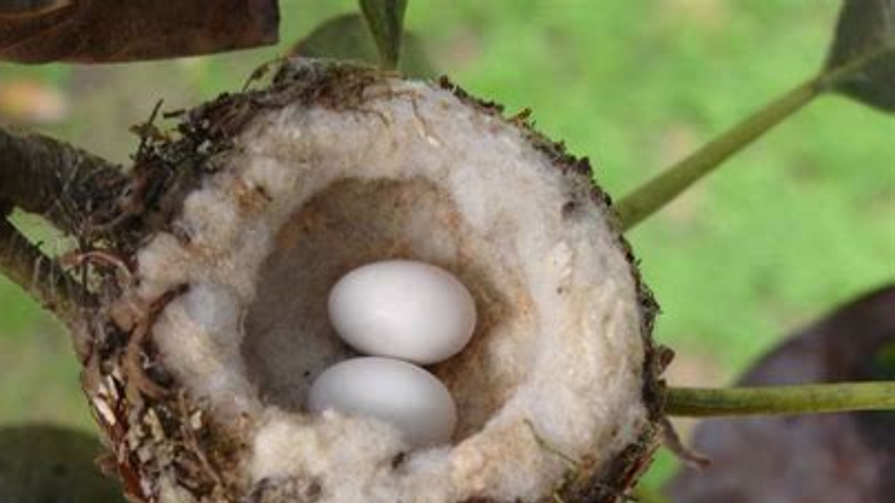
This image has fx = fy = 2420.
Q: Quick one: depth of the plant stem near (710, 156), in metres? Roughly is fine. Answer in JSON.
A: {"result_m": 0.23}
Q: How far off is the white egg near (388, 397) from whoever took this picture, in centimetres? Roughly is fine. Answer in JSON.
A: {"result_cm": 21}
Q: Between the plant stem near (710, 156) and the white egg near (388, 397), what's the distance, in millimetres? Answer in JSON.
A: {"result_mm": 44}
